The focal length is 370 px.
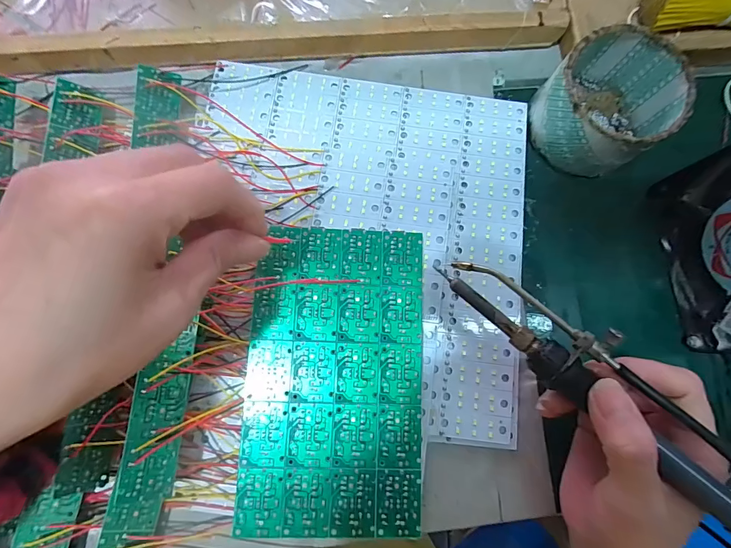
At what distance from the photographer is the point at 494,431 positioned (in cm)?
23.2

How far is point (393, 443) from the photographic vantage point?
8.38 inches

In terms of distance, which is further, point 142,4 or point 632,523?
point 142,4

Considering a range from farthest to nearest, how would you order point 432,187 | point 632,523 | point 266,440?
point 432,187 > point 266,440 > point 632,523

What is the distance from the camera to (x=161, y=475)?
0.194 metres

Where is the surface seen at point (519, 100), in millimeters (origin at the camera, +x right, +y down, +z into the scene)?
(114, -129, 275)

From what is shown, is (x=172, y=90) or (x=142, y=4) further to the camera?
(x=142, y=4)

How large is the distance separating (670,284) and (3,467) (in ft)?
1.176

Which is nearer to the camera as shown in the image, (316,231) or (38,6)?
(316,231)

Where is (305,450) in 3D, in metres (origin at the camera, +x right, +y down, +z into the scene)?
(-0.034, 0.101, 0.210)

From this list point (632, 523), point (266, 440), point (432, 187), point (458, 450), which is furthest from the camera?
point (432, 187)

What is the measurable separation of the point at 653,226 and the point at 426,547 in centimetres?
36.6

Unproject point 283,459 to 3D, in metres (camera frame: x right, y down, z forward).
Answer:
(-0.046, 0.105, 0.208)

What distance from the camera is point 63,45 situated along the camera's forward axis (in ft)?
0.822

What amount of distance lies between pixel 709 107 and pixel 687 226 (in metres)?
0.101

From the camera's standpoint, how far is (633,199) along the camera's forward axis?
0.264 meters

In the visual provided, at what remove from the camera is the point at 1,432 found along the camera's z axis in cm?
11.1

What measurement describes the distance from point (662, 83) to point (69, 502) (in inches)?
17.39

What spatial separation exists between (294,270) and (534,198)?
6.94 inches

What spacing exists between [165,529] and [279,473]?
0.081 meters

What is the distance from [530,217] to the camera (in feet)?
0.858

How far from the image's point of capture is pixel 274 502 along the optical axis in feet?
0.667

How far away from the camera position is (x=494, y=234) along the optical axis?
0.252 meters
